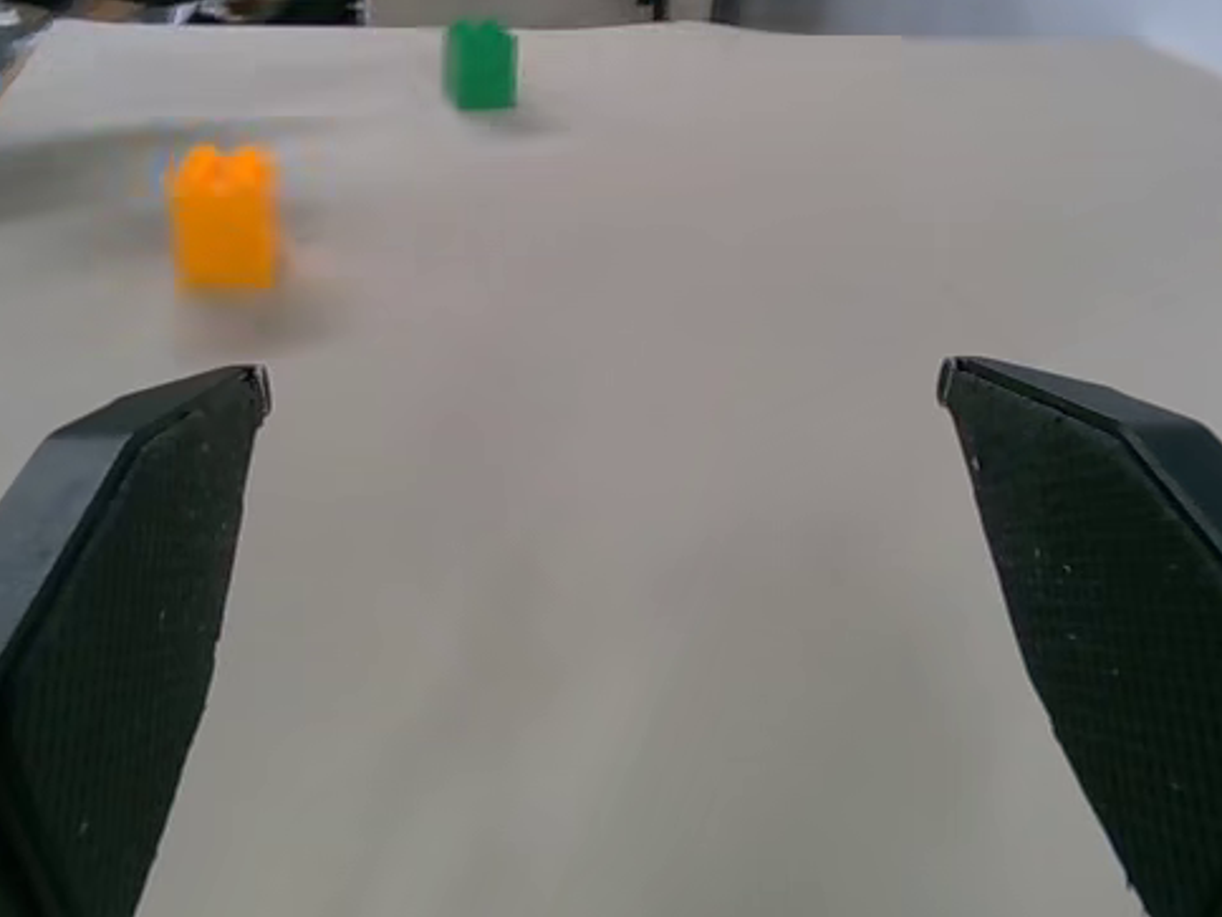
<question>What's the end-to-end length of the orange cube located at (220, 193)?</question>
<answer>0.048 m.</answer>
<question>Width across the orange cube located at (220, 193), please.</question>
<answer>0.033 m.</answer>
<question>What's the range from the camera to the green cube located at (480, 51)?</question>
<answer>0.521 m.</answer>
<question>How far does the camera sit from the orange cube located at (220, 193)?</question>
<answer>0.326 m.</answer>
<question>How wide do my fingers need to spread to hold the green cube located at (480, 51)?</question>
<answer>0.037 m.</answer>
